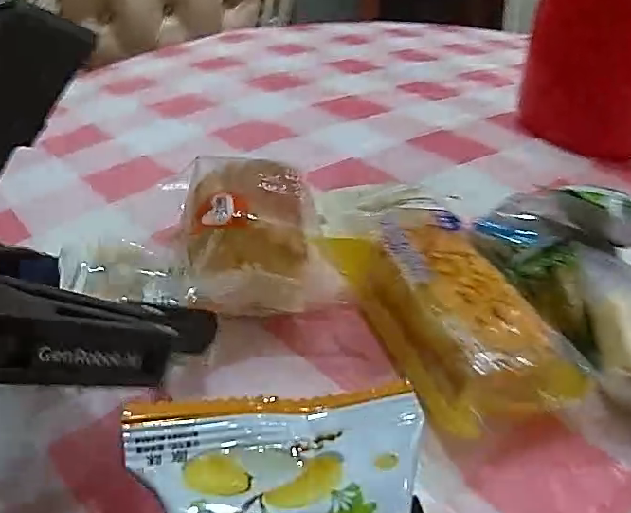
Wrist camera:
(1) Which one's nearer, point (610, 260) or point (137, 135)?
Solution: In this photo, of point (610, 260) and point (137, 135), the one closer to the camera is point (610, 260).
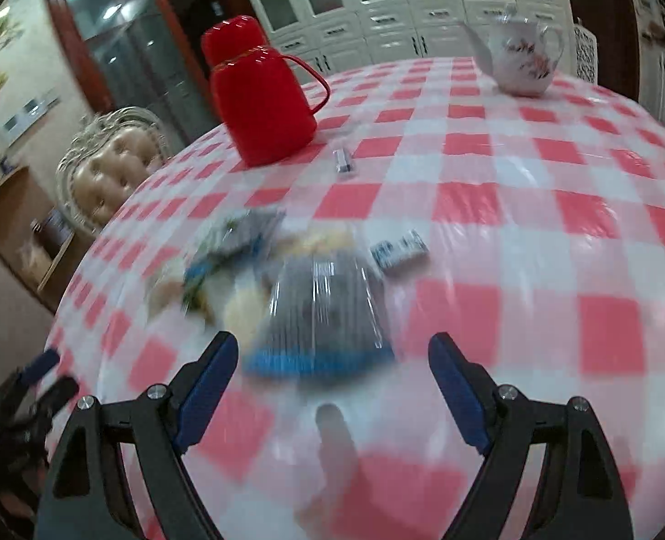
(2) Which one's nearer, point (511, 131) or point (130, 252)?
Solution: In this photo, of point (511, 131) and point (130, 252), the one closer to the camera is point (511, 131).
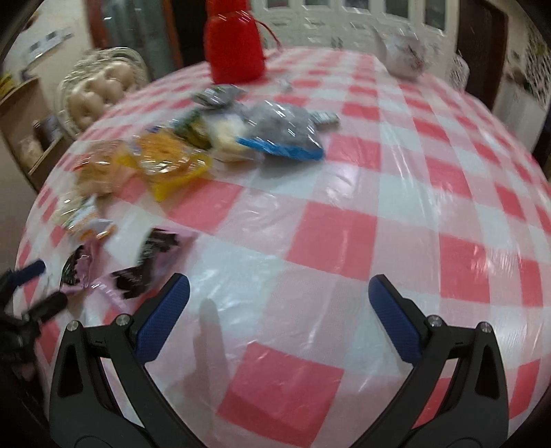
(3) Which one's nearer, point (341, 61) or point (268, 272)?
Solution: In this photo, of point (341, 61) and point (268, 272), the one closer to the camera is point (268, 272).
